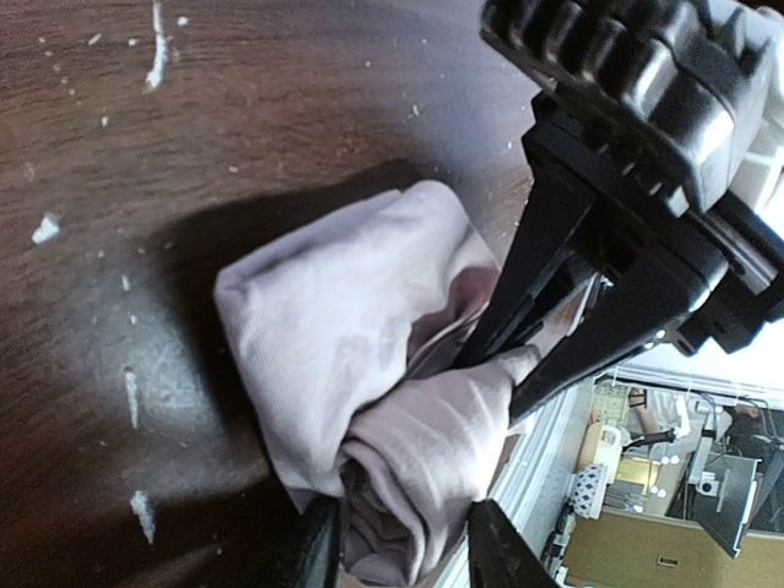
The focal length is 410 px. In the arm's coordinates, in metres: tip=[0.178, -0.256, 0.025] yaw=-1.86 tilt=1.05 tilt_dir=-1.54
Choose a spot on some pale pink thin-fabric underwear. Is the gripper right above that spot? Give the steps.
Pale pink thin-fabric underwear: pixel (331, 319)
Where the gripper would land: (407, 516)
Error right in the picture ~ -0.010 m
Error up in the picture ~ 0.051 m
Picture right, in the arm's axes = (cos(yaw), sin(yaw)) = (cos(-1.86), sin(-1.86)) = (-0.285, -0.958)
Picture up, in the arm's axes = (-sin(yaw), cos(yaw)) = (0.958, -0.285)
Move = error right * picture right + error up * picture up = -0.010 * (-0.285, -0.958) + 0.051 * (0.958, -0.285) = (0.052, -0.005) m
Target = tip + move = (0.178, -0.256) + (0.052, -0.005) = (0.230, -0.261) m
Distance to move = sqrt(0.052**2 + (-0.005)**2) = 0.052 m
Lined up (within 0.02 m)? 0.052 >= 0.02, so no
